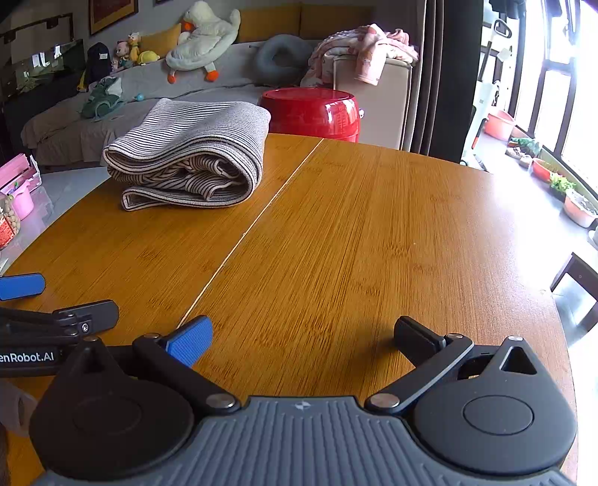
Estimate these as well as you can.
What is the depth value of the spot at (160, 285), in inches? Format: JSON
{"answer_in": 7.0}

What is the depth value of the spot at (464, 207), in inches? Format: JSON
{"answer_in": 10.1}

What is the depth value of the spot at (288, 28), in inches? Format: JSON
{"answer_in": 46.9}

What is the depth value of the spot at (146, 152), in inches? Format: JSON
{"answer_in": 8.9}

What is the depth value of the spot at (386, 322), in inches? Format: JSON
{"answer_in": 6.2}

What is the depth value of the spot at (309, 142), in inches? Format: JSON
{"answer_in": 14.9}

